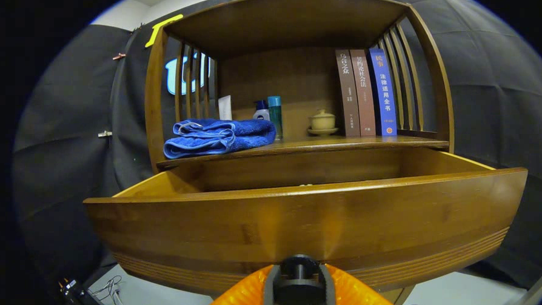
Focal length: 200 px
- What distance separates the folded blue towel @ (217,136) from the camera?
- approx. 32.9 centimetres
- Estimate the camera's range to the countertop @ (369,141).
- approx. 29.6 centimetres
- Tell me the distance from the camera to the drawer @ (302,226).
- approx. 12.5 centimetres
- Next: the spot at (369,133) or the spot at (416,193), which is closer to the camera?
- the spot at (416,193)
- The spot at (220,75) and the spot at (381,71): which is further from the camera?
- the spot at (220,75)
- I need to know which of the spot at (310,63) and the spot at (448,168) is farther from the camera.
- the spot at (310,63)
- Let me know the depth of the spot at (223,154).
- approx. 31.2 centimetres
